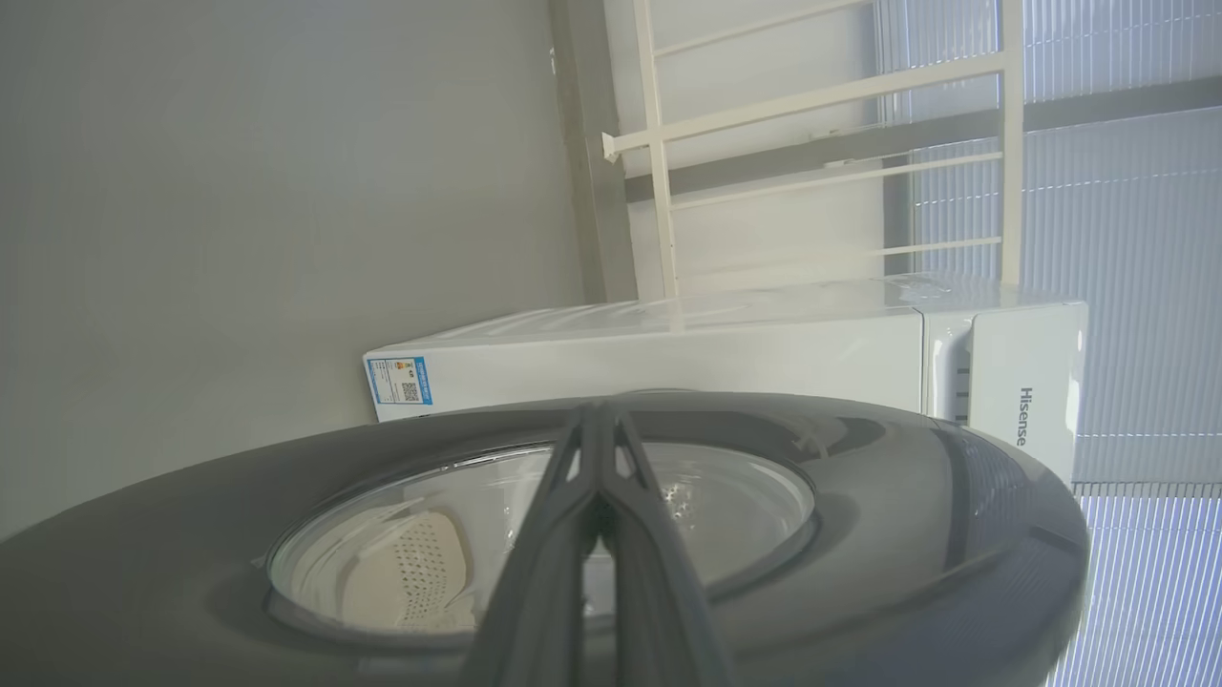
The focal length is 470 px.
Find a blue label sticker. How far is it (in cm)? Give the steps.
Pixel: (396, 373)
Opposite edges: (398, 358), (400, 404)
Apparent span = √((400 − 398)² + (404 − 358)²) = 46 px
Real span ≈ 6.2 cm
Distance = focal length × real span / apparent span = 470 × 6.2 / 46 = 63.3 cm
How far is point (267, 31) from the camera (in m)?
0.532
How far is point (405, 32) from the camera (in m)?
0.709
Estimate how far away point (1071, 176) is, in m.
0.897
